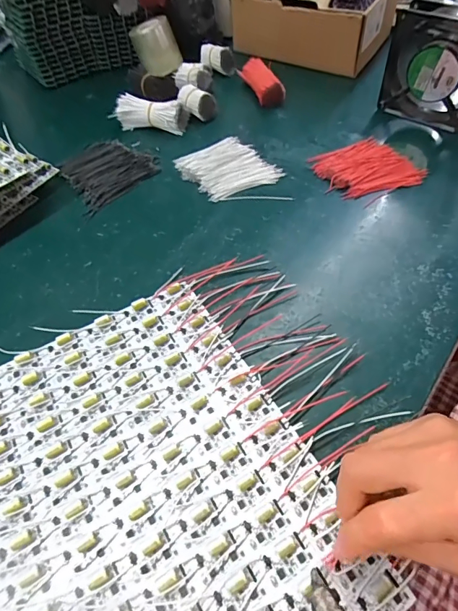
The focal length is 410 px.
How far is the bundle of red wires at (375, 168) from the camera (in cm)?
48.1
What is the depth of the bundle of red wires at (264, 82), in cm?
58.9
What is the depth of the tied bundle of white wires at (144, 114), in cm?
55.1
